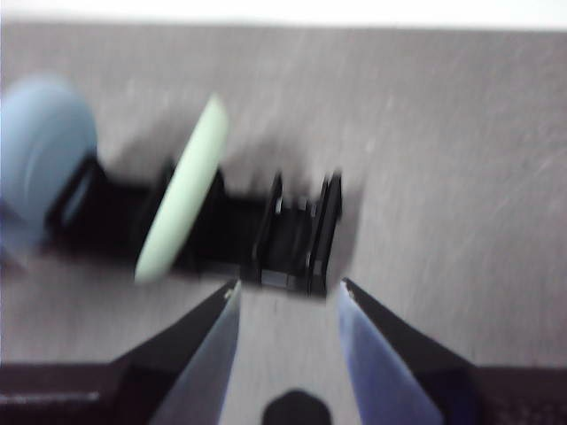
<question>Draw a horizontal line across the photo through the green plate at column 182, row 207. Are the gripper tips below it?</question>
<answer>yes</answer>
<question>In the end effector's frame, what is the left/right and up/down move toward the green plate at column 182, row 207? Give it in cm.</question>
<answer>left by 8.6cm, then down by 4.1cm</answer>
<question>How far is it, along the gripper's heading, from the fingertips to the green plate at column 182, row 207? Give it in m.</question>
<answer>0.184m</answer>
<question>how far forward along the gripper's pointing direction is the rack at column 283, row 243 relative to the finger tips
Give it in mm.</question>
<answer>298mm</answer>
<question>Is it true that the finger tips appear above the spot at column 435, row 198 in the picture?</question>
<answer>no</answer>
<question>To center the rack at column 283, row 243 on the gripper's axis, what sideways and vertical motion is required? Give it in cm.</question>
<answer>left by 0.7cm, then down by 12.9cm</answer>
